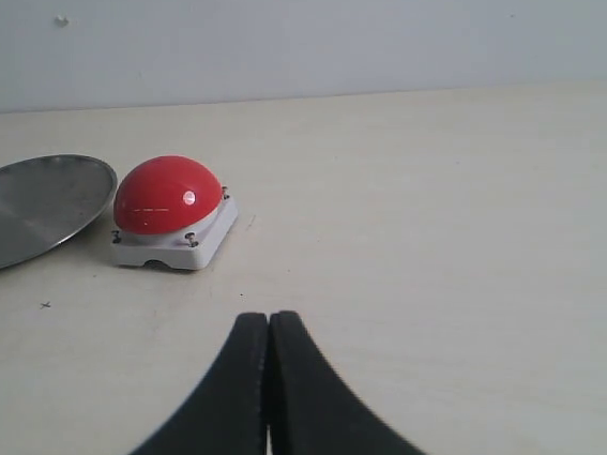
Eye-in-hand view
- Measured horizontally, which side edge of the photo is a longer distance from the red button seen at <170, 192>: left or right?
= right
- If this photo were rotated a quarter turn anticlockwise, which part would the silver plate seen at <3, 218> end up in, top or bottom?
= bottom
